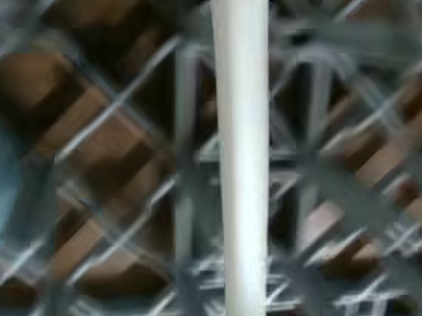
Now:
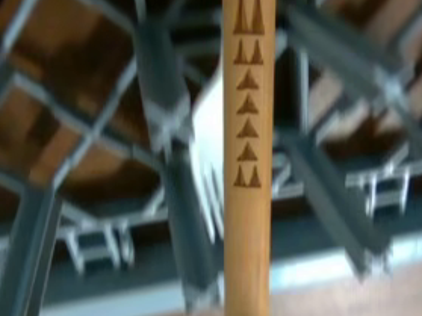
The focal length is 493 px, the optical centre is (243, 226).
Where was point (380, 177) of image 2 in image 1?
[358, 299]
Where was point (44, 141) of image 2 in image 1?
[63, 240]
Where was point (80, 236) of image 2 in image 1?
out of view
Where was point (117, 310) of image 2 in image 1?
out of view
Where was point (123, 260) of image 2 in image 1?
out of view
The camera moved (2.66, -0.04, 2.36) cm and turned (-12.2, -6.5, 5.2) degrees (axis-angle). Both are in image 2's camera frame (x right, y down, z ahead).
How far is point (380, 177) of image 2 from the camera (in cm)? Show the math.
Same point in image 1: (358, 299)
Lens distortion: small
Corrected for the turn = (358, 299) rotated by (12.2, 6.5, -5.2) degrees = (420, 181)
Parallax in x = 420 - 380 = 40 px
Pixels from centre = 420 - 243 = 177 px
Depth = (focal length · move right - pixels from centre · move ahead) / parallax = (493 · 2.66 - 177 · 2.36) / 40 = (1311.38 - 417.72) / 40 = 893.66 / 40 = 22.3 cm
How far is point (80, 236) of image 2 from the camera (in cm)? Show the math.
Same point in image 1: out of view, so can't triangulate
Depth by eye ≈ 21.2 cm
